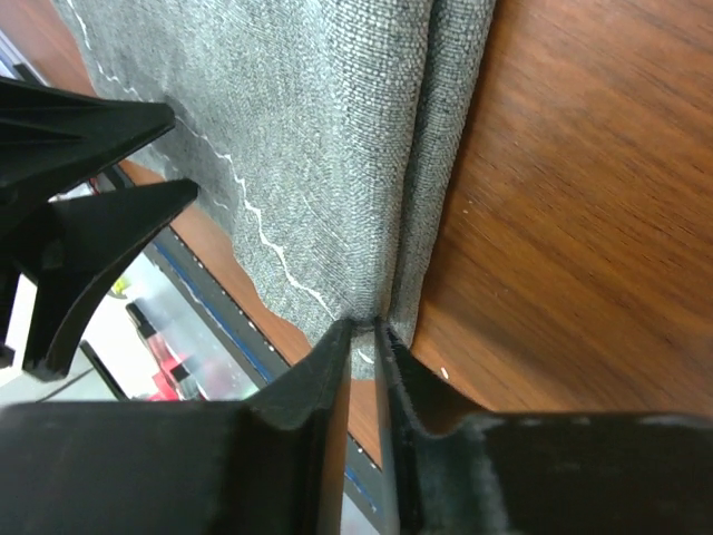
- Would you say the spot at (187, 217) sits under 30 inches away from the camera? (Y/N)
- Y
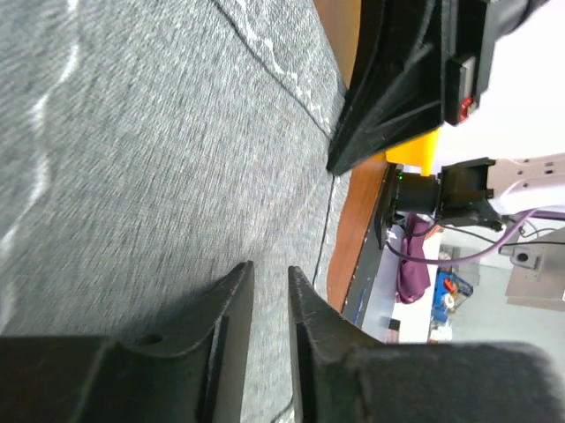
- Would you say the spot at (120, 147) sits under 6 inches away from the camera? (Y/N)
- Y
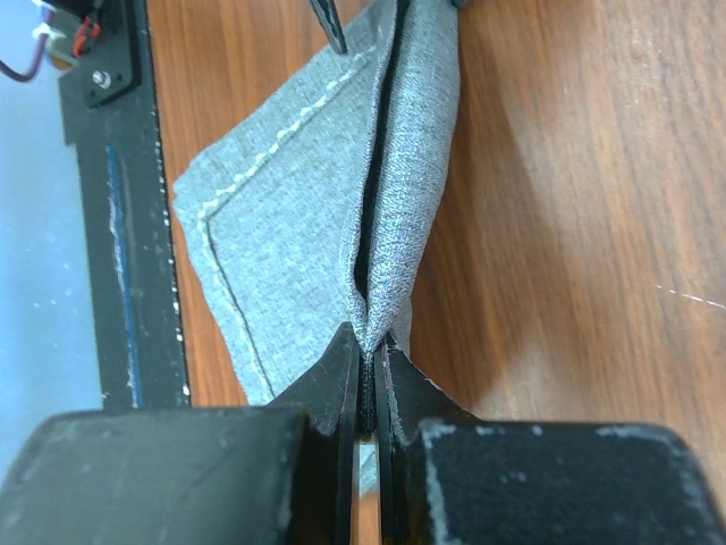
- Would you say the spot at (584, 325) sits under 18 inches away from the camera? (Y/N)
- Y
